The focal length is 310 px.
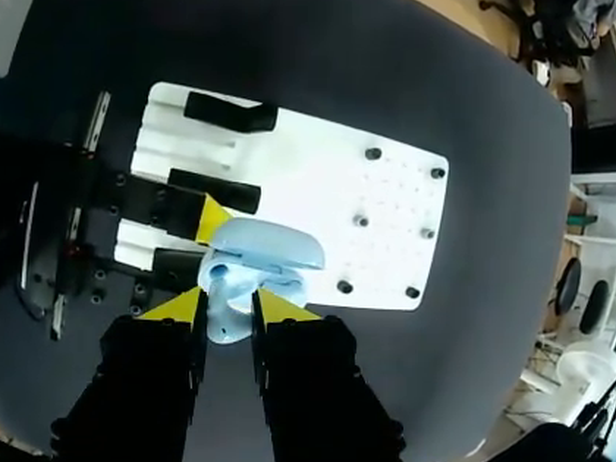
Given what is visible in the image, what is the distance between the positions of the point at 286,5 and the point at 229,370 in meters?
0.352

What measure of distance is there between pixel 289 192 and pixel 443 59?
24.5cm

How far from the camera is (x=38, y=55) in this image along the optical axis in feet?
0.557

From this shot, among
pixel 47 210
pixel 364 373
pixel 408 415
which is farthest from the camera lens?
pixel 408 415

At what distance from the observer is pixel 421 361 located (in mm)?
340

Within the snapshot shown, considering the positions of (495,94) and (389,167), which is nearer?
(389,167)

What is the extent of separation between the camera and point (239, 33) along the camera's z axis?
228 millimetres

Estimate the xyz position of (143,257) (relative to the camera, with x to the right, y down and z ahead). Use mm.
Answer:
(-131, 25, 226)

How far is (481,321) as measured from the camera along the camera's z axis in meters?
0.367

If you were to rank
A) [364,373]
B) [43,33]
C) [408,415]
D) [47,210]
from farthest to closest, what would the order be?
[408,415], [364,373], [43,33], [47,210]

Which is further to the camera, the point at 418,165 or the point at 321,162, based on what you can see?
the point at 418,165

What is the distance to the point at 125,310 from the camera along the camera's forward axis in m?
0.231

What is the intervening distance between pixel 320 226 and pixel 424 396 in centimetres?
29.2

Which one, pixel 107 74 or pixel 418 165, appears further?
pixel 418 165

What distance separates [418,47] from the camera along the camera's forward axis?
0.938 ft

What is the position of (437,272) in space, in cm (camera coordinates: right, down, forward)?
(14.5, 4.9, 32.4)

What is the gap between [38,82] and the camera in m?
0.176

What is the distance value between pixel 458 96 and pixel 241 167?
0.263 metres

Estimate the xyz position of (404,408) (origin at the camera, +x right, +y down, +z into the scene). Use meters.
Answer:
(0.137, 0.235, 0.349)

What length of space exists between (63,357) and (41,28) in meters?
0.331

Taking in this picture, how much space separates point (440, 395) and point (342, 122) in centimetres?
38.3

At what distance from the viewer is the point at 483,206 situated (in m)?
0.337

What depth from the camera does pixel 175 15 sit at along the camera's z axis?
8.18 inches
